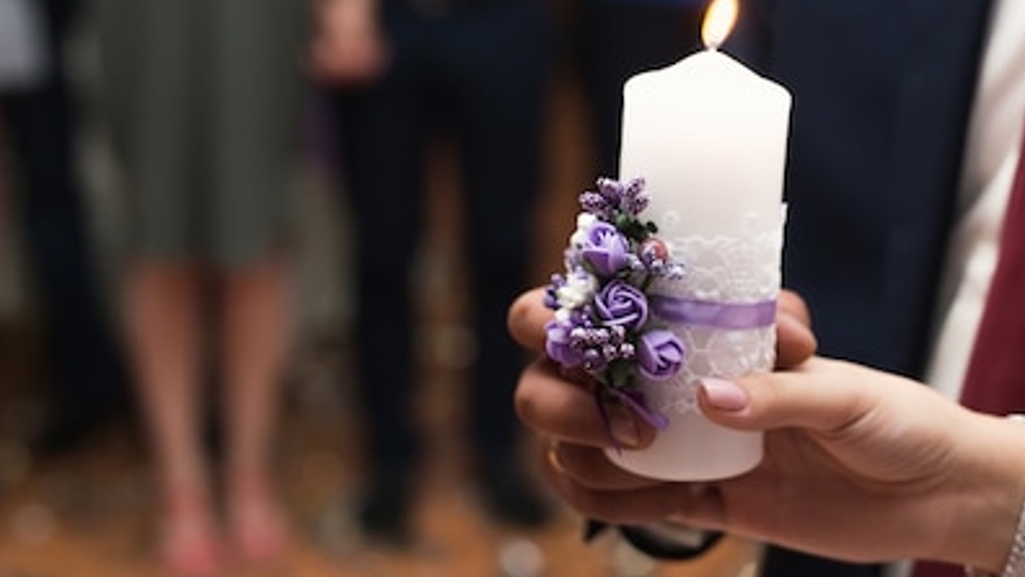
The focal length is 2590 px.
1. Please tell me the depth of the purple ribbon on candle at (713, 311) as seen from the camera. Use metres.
0.846
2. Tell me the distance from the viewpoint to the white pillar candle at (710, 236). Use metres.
0.843
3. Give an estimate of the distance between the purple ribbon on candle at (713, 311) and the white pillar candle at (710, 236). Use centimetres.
2.5
